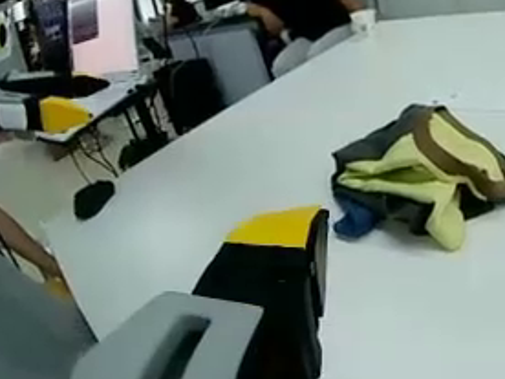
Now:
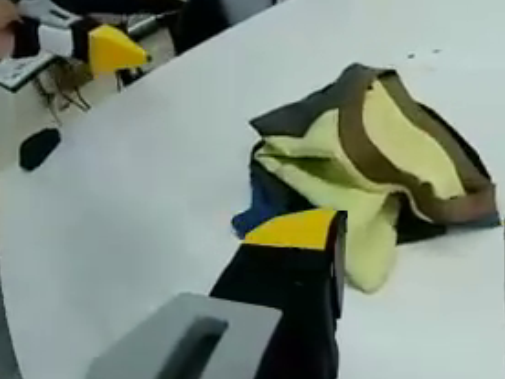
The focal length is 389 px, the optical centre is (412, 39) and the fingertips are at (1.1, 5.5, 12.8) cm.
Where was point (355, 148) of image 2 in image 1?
[433, 155]
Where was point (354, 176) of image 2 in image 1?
[435, 173]
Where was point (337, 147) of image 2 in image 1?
[420, 156]
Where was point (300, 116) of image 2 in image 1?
[374, 145]
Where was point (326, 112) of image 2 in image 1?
[400, 138]
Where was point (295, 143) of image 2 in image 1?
[377, 163]
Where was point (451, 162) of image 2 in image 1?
[493, 157]
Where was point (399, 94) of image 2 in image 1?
[451, 120]
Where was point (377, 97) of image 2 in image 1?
[438, 123]
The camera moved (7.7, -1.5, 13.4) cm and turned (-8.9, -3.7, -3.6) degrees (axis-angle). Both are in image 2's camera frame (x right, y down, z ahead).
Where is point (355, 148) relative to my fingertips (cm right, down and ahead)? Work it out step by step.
Match in image 1: (433, 155)
Lens distortion: small
Corrected for the turn = (433, 155) rotated by (8.9, 3.7, 3.6) degrees = (452, 94)
Disparity in x = 452 - 355 = 97 px
Pixels from centre = 452 - 412 = 40 px
Depth = (focal length * move right - pixels from centre * move ahead) / disparity = (389 * 7.7 - 40 * 13.4) / 97 = (2995.3 - 536) / 97 = 2459.3 / 97 = 25.4 cm
Right of the camera ~ -3.9 cm
Down from the camera ~ 7.4 cm
Offset = (right, down, depth) - fingertips = (-3.9, 7.4, 25.4) - (1.1, 5.5, 12.8) = (-5.0, 1.9, 12.6) cm
If I closed now, would that point be between the fingertips? no
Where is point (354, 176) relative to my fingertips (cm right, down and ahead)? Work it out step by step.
Match in image 1: (435, 173)
Lens distortion: small
Corrected for the turn = (435, 173) rotated by (8.9, 3.7, 3.6) degrees = (453, 111)
Disparity in x = 453 - 354 = 99 px
Pixels from centre = 453 - 412 = 41 px
Depth = (focal length * move right - pixels from centre * move ahead) / disparity = (389 * 7.7 - 41 * 13.4) / 99 = (2995.3 - 549.4) / 99 = 2445.9 / 99 = 24.7 cm
Right of the camera ~ -3.9 cm
Down from the camera ~ 9.2 cm
Offset = (right, down, depth) - fingertips = (-3.9, 9.2, 24.7) - (1.1, 5.5, 12.8) = (-5.0, 3.7, 11.9) cm
If I closed now, would that point be between the fingertips? no
